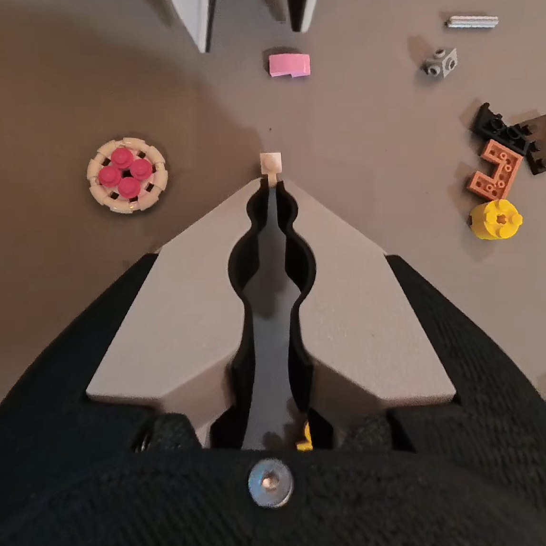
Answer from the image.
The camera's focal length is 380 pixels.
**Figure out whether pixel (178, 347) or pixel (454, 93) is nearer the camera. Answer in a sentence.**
That's pixel (178, 347).

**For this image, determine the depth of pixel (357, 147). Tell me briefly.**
About 6.1 inches from the camera.

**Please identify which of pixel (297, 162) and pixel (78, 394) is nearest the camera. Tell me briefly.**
Pixel (78, 394), it seems.

